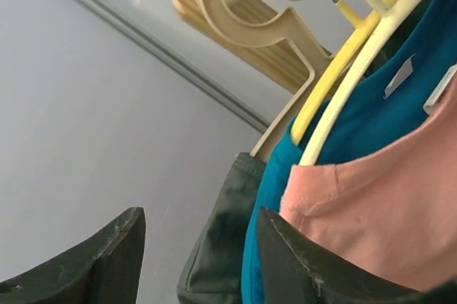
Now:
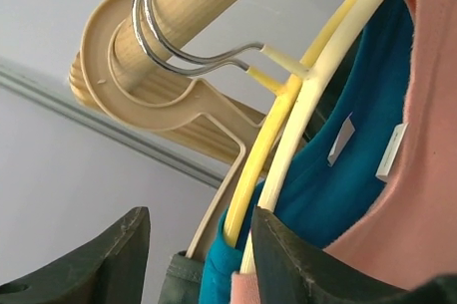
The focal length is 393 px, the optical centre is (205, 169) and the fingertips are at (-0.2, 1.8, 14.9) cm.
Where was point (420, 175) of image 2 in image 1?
out of view
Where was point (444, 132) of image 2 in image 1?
out of view
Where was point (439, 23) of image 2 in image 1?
out of view
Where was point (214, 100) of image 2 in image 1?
[297, 28]
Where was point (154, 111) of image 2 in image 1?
[246, 29]
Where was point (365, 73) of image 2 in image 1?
[435, 20]
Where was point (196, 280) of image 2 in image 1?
[255, 175]
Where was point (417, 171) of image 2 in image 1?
out of view
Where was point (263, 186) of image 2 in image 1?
[327, 105]
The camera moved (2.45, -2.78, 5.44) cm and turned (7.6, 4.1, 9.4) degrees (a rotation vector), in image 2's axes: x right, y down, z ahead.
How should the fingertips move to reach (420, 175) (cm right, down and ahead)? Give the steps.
Same point in image 1: out of view, so can't triangulate
Depth by eye ≈ 19.6 cm
Right of the camera ≈ 10.9 cm
Down from the camera ≈ 0.3 cm
From the fingertips = (right, down, depth) - fingertips = (10.9, 0.3, 19.6) - (-0.2, 1.8, 14.9) = (11.1, -1.5, 4.7) cm
Between the fingers? no
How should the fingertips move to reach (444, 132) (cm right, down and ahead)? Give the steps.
Same point in image 1: out of view, so can't triangulate
Depth by eye ≈ 19.4 cm
Right of the camera ≈ 12.0 cm
Down from the camera ≈ -1.9 cm
From the fingertips = (right, down, depth) - fingertips = (12.0, -1.9, 19.4) - (-0.2, 1.8, 14.9) = (12.2, -3.7, 4.5) cm
Between the fingers? no
